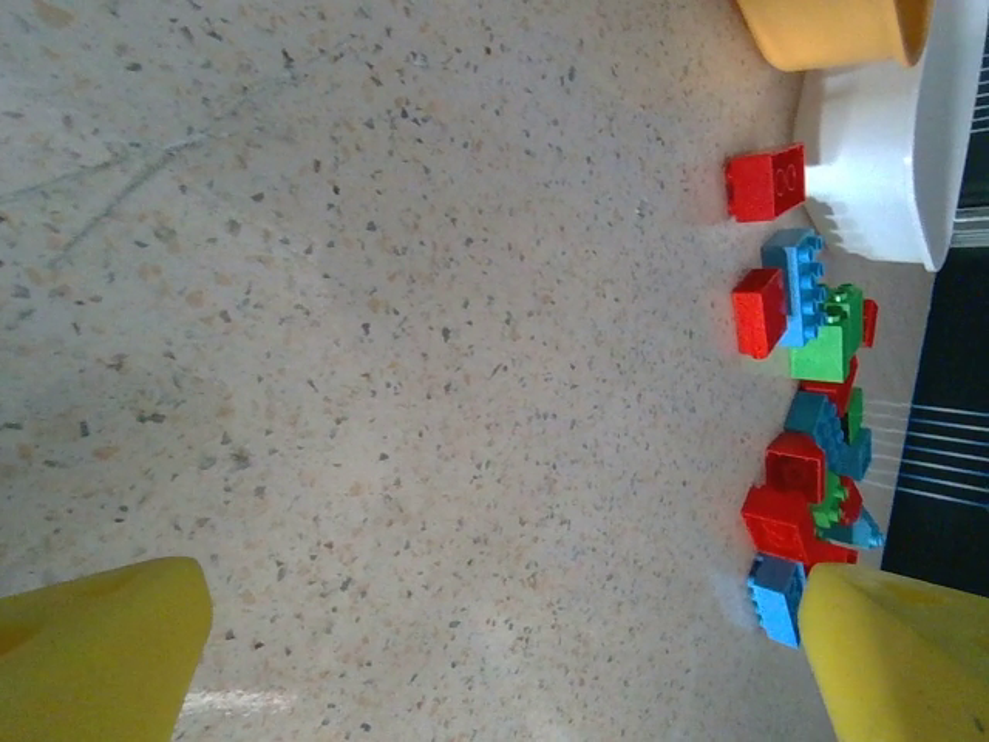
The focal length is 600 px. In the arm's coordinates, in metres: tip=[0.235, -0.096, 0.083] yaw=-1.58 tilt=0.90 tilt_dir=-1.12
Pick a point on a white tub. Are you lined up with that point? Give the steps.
White tub: pixel (884, 127)
Spot straight below the gripper: (273, 490)
Error right in the picture ≈ 0.311 m
Error up in the picture ≈ 0.135 m
Picture right, in the arm's axes = (cos(yaw), sin(yaw)) = (cos(-1.58), sin(-1.58)) = (-0.009, -1.000)
Picture up, in the arm's axes = (-sin(yaw), cos(yaw)) = (1.000, -0.009)
Move = error right × picture right + error up × picture up = 0.311 × (-0.009, -1.000) + 0.135 × (1.000, -0.009) = (0.132, -0.312) m
Target = tip + move = (0.235, -0.096) + (0.132, -0.312) = (0.367, -0.408) m
Distance to move = √(0.132² + (-0.312)²) = 0.339 m
Lined up (within 0.02 m)? 0.339 ≥ 0.02, so no
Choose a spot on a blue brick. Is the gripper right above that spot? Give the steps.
Blue brick: pixel (791, 251)
Spot straight below the gripper: (273, 490)
Error right in the picture ≈ 0.292 m
Error up in the picture ≈ 0.072 m
Picture right, in the arm's axes = (cos(yaw), sin(yaw)) = (cos(-1.58), sin(-1.58)) = (-0.009, -1.000)
Picture up, in the arm's axes = (-sin(yaw), cos(yaw)) = (1.000, -0.009)
Move = error right × picture right + error up × picture up = 0.292 × (-0.009, -1.000) + 0.072 × (1.000, -0.009) = (0.069, -0.293) m
Target = tip + move = (0.235, -0.096) + (0.069, -0.293) = (0.304, -0.389) m
Distance to move = √(0.069² + (-0.293)²) = 0.301 m
Lined up (within 0.02 m)? 0.301 ≥ 0.02, so no
